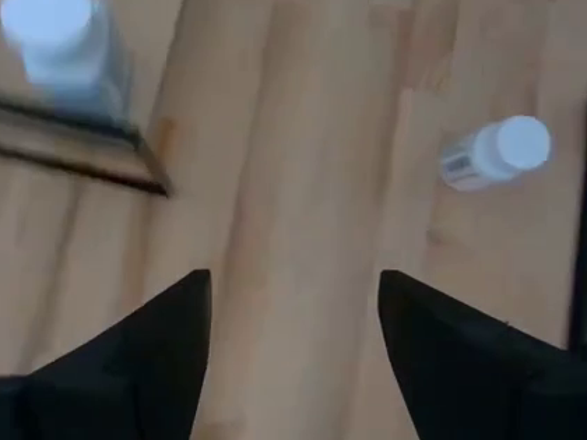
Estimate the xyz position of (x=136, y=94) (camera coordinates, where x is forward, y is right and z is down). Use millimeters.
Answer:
(265, -95, -76)

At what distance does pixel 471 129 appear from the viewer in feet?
1.51

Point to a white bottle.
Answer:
[495,154]

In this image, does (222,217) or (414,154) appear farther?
(414,154)

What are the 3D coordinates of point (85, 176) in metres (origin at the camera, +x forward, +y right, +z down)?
(0.396, -0.189, -0.039)

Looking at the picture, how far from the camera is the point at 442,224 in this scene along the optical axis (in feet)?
1.47

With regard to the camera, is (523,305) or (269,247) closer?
(269,247)

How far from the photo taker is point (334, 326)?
42.2 cm

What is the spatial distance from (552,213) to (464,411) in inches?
17.97

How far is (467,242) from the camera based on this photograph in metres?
0.45

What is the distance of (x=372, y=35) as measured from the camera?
454 millimetres

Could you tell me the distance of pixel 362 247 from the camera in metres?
0.43

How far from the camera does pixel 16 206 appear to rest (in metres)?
0.39

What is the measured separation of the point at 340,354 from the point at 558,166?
289 mm

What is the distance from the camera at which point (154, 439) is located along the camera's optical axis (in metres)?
0.07

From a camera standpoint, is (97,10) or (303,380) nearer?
(97,10)

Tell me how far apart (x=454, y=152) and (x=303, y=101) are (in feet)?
0.48

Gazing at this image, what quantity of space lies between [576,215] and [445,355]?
468 millimetres
